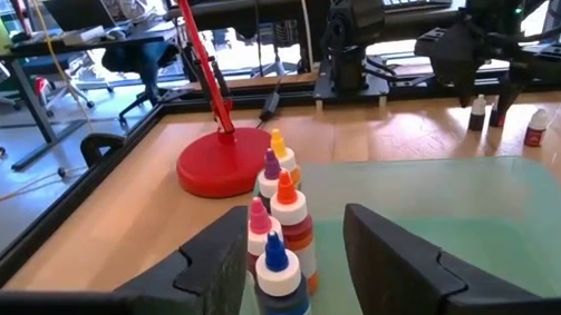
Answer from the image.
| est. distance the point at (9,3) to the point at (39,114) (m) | 1.51 |
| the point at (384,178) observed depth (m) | 0.45 |
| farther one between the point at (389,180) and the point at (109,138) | point at (109,138) |
